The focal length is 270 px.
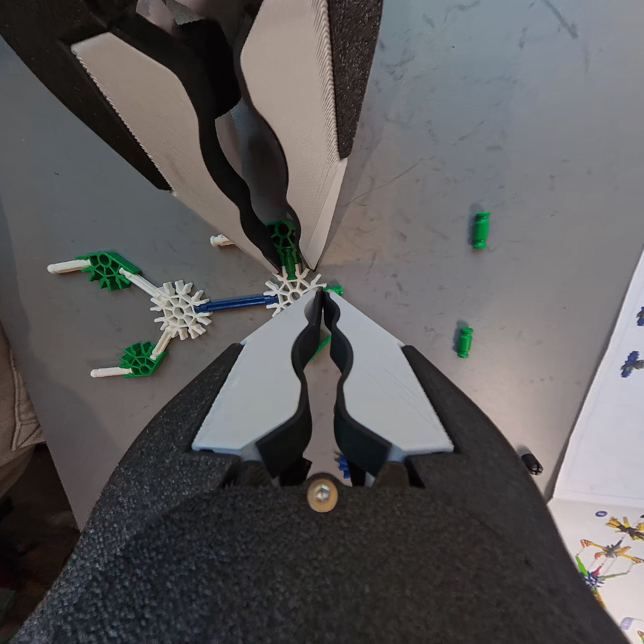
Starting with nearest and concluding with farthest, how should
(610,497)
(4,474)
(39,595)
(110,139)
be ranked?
(110,139), (610,497), (4,474), (39,595)

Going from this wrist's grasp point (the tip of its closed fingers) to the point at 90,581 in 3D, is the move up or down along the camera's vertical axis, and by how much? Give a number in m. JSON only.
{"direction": "down", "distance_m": 0.057}

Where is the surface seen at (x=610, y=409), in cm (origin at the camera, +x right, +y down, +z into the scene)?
(17.2, 5.2, 16.1)

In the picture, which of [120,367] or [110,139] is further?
[120,367]

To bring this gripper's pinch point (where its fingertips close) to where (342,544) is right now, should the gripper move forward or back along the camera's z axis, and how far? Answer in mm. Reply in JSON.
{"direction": "back", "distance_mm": 107}

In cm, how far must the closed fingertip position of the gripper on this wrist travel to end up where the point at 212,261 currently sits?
7.1

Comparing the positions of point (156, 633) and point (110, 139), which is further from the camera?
point (110, 139)

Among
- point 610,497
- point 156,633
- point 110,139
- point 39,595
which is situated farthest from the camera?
point 39,595

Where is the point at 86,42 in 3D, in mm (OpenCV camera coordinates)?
(-60, -71, 68)

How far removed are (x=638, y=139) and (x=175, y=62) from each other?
7.42 inches

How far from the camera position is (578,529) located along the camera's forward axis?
7.49 inches

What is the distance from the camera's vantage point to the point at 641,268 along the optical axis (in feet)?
0.449

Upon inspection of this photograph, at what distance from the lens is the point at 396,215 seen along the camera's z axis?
0.144 metres

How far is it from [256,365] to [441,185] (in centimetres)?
12.7

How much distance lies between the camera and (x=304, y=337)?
102 mm

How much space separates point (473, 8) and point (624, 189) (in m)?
0.106

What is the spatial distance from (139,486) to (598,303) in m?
0.211

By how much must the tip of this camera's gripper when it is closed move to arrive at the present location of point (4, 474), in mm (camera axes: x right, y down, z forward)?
(-259, 139, 68)

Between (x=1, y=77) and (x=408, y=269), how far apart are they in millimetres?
244

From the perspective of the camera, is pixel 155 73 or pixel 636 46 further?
pixel 636 46

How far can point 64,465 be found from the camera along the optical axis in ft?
0.771

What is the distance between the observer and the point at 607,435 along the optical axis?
16.6cm

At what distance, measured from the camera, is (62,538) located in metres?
1.328

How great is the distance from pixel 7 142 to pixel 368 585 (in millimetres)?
264

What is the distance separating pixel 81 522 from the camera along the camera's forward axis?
0.843 ft

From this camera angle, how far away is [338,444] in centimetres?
7.7

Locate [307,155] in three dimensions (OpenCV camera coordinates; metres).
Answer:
(-0.005, -0.057, 0.092)
